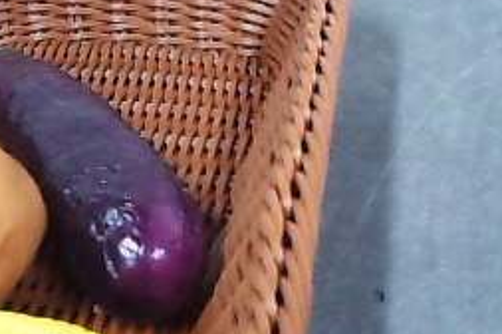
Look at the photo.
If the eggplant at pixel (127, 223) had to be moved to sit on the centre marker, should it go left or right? right
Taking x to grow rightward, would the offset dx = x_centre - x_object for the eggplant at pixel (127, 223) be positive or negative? positive
